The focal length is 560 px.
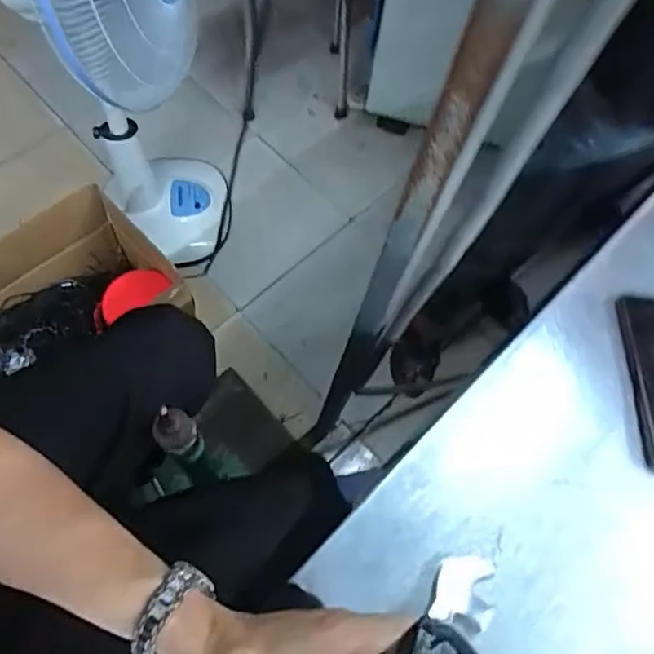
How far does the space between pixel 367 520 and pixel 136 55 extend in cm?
88.1

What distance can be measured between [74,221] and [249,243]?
0.522 metres

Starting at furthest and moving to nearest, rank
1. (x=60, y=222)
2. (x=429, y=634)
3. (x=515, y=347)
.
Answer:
(x=60, y=222)
(x=515, y=347)
(x=429, y=634)

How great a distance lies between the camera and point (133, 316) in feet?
2.005

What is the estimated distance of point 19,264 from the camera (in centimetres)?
112.9

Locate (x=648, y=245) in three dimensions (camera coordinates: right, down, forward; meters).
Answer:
(0.336, -0.092, 0.628)

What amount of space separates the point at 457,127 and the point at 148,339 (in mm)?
407

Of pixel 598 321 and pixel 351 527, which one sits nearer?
pixel 351 527

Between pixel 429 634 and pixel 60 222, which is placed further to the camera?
pixel 60 222

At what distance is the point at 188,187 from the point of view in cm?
146.2

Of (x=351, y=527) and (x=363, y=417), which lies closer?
(x=351, y=527)

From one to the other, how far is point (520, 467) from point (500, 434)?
3.0cm

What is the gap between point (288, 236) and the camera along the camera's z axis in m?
1.546

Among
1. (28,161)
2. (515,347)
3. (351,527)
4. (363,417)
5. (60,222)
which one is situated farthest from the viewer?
(28,161)

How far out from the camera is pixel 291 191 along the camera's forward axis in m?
1.577

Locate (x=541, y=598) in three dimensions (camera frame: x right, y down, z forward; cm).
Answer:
(16.1, 20.2, 49.2)

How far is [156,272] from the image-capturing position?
3.598ft

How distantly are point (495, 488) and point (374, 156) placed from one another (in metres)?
1.264

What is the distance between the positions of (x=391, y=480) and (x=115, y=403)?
31.5 cm

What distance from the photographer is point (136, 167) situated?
150.6 cm

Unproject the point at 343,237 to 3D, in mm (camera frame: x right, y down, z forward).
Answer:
(39, -247, 1507)

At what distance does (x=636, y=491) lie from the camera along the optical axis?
0.533 m

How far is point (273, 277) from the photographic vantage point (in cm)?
155.5
